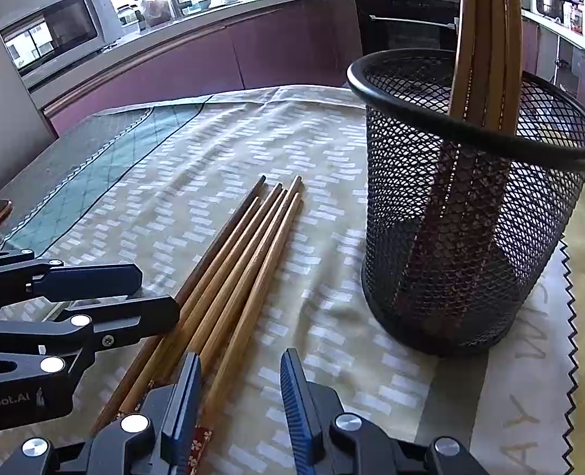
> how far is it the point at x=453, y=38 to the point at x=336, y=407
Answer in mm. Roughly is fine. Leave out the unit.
2383
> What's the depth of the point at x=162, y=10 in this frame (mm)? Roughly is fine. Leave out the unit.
1213
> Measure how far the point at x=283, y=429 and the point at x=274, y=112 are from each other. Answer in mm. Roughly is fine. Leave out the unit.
274
